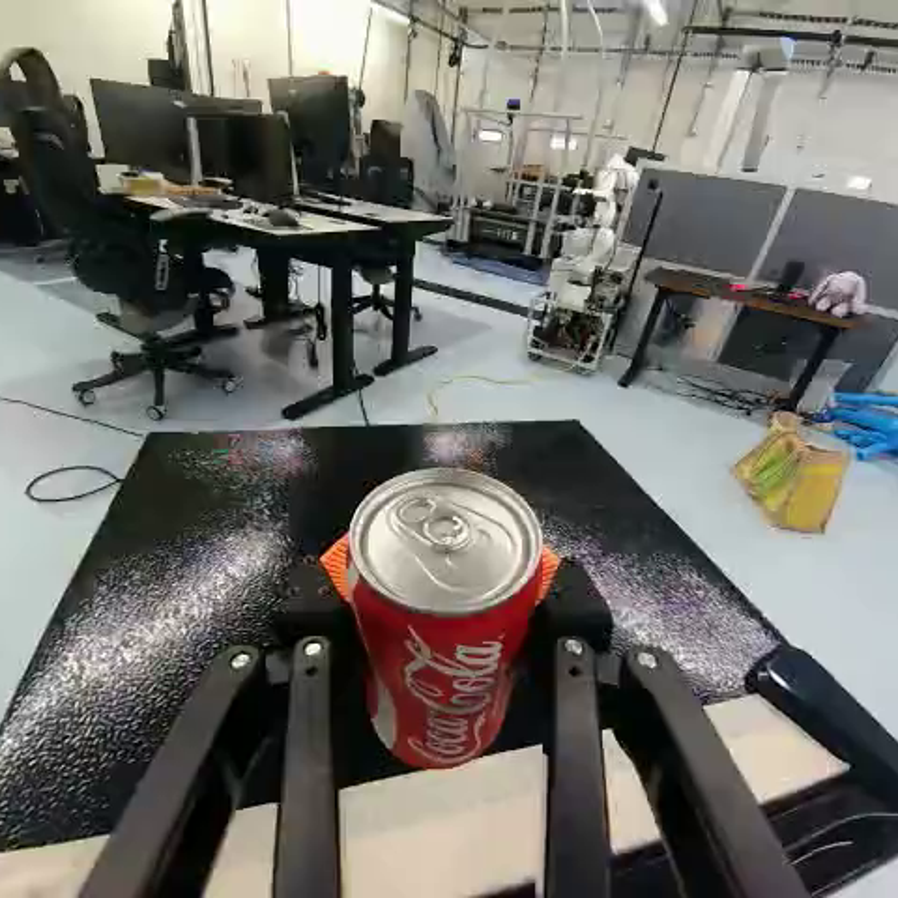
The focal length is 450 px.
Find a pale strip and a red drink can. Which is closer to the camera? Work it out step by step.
Pale strip: pixel (627, 794), depth: about 22.0 cm
Red drink can: pixel (449, 674), depth: about 13.3 cm
Depths: 13.3 < 22.0
Answer: red drink can
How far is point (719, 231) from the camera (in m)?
2.718
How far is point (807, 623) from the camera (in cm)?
137.4
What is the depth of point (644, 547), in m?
0.375
